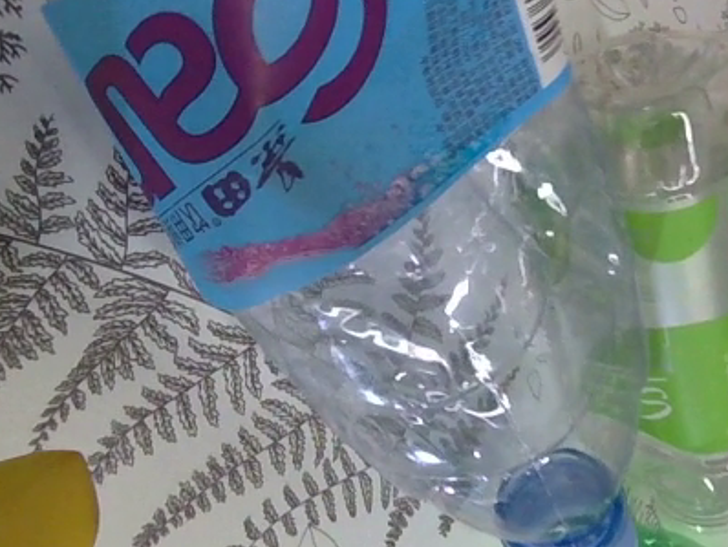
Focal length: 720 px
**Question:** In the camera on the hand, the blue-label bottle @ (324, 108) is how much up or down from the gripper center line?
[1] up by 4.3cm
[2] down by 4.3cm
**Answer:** [1]

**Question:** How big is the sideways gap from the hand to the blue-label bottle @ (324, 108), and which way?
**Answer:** left by 1.5cm

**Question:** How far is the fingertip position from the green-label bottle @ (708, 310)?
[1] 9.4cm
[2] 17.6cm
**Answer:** [1]

